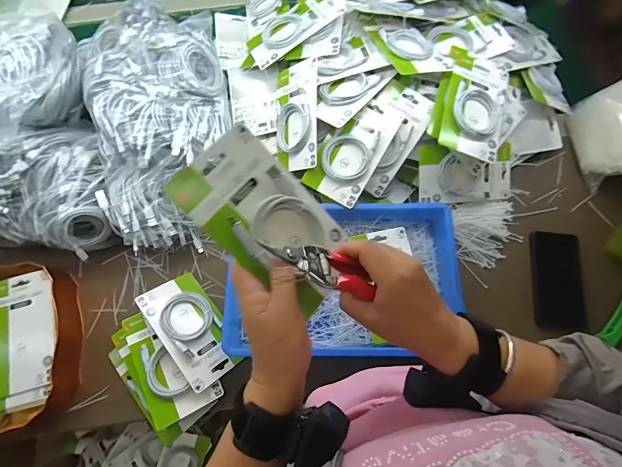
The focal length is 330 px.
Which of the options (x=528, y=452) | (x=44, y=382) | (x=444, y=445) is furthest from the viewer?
(x=44, y=382)

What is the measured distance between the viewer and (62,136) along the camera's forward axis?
57.5 centimetres

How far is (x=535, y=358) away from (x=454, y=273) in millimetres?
237

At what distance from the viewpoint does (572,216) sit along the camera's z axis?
24.28 inches

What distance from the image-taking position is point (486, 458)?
205 mm

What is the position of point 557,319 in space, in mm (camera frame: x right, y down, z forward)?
(410, 143, 557)

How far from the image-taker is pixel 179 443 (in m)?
0.810

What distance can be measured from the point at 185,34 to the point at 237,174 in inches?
16.48

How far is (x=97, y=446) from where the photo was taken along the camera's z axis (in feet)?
2.846

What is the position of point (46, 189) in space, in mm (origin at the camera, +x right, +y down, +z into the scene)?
(-433, -72, 547)

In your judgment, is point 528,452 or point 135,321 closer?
point 528,452

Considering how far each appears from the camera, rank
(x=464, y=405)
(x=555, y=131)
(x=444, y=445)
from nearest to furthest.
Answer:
(x=444, y=445) → (x=464, y=405) → (x=555, y=131)

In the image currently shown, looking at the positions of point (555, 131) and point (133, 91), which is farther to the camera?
point (555, 131)

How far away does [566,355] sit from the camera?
0.291 meters

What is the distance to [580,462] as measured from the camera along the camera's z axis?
190 millimetres

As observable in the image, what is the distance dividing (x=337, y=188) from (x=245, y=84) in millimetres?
308

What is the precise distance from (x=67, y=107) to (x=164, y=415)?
20.36 inches

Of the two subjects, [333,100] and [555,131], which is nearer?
[333,100]

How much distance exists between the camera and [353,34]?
0.626m

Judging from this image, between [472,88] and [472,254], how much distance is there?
0.282m

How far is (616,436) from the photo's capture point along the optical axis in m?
0.206

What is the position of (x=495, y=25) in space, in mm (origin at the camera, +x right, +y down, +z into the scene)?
(339, -380, 612)

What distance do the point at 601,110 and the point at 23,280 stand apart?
3.419 ft
